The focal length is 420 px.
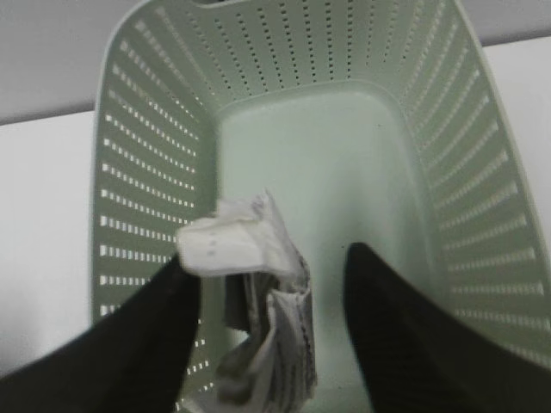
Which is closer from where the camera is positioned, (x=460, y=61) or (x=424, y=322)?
(x=424, y=322)

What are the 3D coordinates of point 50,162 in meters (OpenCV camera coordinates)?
(-0.136, -0.017, 0.255)

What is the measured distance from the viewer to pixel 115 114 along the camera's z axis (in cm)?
17.2

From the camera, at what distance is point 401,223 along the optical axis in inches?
8.35

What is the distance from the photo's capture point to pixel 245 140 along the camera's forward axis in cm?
23.5

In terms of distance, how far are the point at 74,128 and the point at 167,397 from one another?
0.686 ft

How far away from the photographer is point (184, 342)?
0.106 metres

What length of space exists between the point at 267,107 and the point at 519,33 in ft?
0.461

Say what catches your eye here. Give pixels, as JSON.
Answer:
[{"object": "waste paper", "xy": [253, 309]}]

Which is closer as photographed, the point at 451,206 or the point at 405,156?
the point at 451,206

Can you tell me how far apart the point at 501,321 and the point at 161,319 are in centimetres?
13.4

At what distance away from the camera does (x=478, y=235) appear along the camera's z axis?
17.2 cm

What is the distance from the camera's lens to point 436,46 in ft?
0.591

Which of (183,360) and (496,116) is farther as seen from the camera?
(496,116)

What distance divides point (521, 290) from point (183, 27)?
0.547 ft

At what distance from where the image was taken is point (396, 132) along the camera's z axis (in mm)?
221

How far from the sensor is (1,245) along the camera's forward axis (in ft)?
0.812

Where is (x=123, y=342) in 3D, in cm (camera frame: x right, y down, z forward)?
(-2.7, 2.6, 7.4)
